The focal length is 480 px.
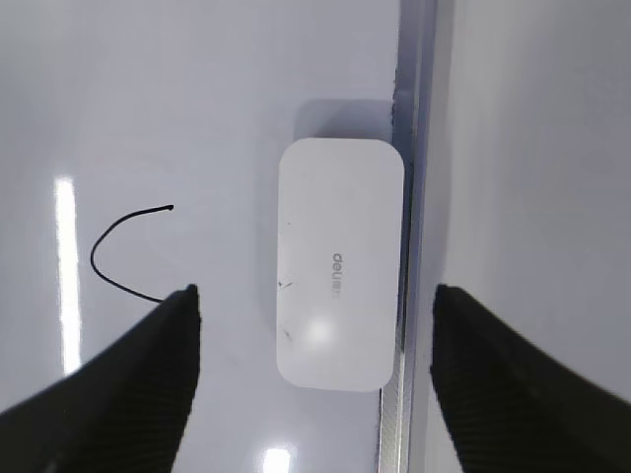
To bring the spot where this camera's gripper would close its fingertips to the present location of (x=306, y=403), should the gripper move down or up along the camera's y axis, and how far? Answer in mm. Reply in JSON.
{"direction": "down", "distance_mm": 84}

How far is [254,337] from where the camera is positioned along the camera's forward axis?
0.922 feet

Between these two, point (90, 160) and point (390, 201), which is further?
point (90, 160)

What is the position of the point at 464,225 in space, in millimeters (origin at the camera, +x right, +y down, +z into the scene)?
(81, 4, 267)

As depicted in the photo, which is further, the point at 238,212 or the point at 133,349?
the point at 238,212

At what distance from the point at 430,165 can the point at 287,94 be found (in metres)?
0.09

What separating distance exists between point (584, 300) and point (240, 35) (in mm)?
234

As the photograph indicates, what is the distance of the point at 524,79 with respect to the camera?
0.820 feet

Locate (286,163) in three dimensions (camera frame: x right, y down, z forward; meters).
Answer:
(-0.015, -0.027, 0.234)

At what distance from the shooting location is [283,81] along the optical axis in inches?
9.98

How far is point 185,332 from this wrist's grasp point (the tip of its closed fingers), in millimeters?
32

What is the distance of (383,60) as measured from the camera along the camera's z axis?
0.810ft

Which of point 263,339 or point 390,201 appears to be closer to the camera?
point 390,201

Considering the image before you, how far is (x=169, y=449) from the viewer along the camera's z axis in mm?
98

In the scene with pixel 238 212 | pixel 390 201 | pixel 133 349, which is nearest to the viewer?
pixel 133 349

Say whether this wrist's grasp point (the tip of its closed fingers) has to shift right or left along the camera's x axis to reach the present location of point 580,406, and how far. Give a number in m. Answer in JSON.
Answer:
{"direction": "right", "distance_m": 0.040}

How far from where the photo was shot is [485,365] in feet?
0.29

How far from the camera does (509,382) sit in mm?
79

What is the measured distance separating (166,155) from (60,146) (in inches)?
2.37

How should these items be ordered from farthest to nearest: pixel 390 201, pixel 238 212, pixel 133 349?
1. pixel 238 212
2. pixel 390 201
3. pixel 133 349

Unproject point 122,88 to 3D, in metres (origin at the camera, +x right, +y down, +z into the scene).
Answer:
(-0.105, -0.070, 0.262)

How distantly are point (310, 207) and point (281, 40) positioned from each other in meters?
0.09

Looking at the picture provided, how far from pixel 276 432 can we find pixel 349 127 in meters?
0.18

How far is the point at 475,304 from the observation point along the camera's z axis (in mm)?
107

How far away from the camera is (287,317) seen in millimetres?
244

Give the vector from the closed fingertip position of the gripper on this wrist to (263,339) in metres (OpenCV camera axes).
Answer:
(-0.030, 0.045, 0.160)

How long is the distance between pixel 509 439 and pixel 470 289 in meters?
0.20
